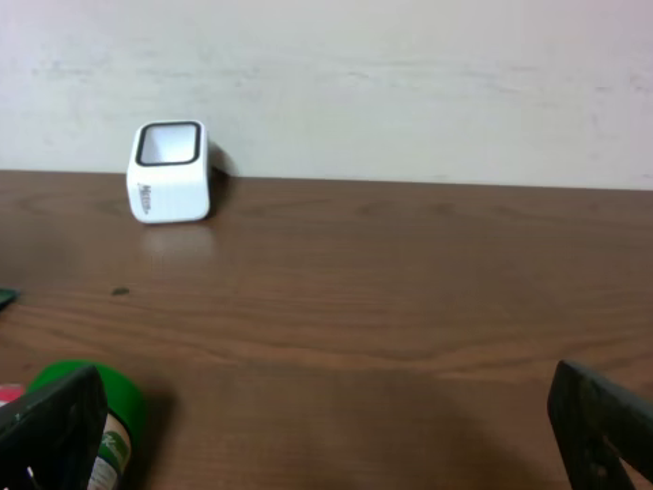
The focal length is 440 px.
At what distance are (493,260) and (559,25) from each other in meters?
0.283

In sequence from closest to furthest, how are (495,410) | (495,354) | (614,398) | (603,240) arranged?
(614,398), (495,410), (495,354), (603,240)

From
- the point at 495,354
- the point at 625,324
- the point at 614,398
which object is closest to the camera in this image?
the point at 614,398

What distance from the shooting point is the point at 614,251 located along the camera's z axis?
1.501ft

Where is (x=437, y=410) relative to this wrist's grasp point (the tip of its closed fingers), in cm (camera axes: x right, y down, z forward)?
(7.4, 7.4, 19.5)

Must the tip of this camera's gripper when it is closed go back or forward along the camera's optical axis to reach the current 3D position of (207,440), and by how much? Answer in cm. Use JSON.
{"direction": "forward", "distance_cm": 17.5}

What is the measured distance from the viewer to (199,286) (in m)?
0.406

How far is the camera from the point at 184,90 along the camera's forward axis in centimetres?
57.0

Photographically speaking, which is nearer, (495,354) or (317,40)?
(495,354)

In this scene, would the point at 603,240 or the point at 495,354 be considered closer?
the point at 495,354

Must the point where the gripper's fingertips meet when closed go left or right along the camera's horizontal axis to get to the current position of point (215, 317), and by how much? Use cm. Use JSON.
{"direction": "left", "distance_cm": 9.1}

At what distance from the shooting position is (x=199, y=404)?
29.3cm

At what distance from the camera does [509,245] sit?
46.8 cm

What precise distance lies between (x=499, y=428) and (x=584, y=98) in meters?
0.435

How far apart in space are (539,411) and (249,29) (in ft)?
1.621

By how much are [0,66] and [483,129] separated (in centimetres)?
63.9

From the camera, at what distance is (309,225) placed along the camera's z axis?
0.507 metres

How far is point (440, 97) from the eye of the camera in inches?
21.48

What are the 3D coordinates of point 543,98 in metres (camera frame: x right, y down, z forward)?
(0.263, -0.178, 0.535)

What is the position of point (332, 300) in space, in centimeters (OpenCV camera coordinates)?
(0.5, 4.9, 39.0)

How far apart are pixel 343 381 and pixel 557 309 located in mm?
201

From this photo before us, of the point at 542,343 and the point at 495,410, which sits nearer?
the point at 495,410

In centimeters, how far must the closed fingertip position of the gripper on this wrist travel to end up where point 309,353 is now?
24.5

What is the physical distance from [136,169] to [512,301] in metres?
0.403

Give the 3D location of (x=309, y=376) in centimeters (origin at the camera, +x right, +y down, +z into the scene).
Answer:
(-1.2, 9.4, 31.5)

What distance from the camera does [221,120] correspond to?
586 millimetres

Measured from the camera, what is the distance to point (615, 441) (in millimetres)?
76
